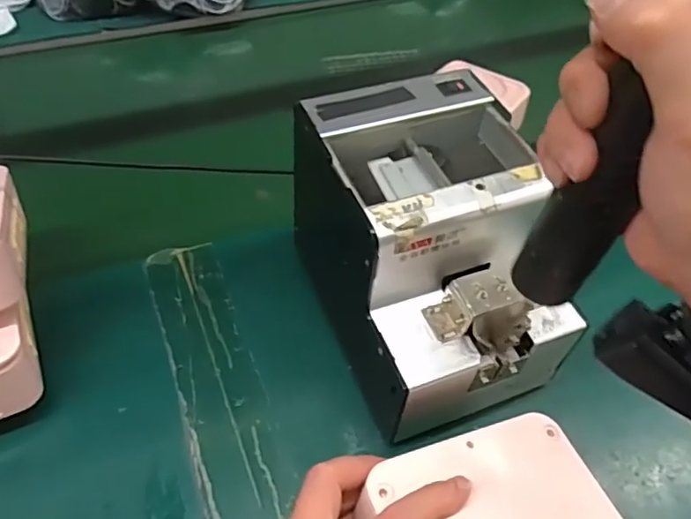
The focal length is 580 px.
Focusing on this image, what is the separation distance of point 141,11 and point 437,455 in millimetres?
659

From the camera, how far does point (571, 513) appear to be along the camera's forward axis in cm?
31.0

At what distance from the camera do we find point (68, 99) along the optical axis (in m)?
0.77

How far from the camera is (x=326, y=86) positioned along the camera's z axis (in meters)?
0.71

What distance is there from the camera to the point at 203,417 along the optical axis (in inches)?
15.11

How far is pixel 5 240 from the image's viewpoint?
34.2 cm

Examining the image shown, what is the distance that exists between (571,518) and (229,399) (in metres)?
0.22

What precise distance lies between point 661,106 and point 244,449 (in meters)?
0.30

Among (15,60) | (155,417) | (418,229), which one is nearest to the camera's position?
(418,229)

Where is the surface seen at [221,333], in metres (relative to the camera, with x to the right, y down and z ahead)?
(-0.091, 0.054, 0.427)

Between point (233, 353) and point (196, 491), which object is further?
point (233, 353)

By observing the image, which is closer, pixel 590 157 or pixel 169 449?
pixel 590 157

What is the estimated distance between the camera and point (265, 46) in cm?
82.4

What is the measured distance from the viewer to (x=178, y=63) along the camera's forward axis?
0.79 metres

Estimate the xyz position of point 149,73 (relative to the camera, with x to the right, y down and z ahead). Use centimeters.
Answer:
(-27.1, -25.7, 80.6)

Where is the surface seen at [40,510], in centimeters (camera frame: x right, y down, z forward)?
(-18.1, 14.8, 34.5)

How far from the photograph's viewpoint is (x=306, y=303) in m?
0.45

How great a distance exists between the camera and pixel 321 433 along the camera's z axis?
1.263 ft

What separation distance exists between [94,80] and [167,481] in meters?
0.60

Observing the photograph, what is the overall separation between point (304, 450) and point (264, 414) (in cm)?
3.6

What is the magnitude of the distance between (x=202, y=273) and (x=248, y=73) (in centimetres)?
46.4

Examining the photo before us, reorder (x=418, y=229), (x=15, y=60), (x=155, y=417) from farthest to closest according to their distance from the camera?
(x=15, y=60)
(x=155, y=417)
(x=418, y=229)

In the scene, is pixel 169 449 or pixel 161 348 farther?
pixel 161 348
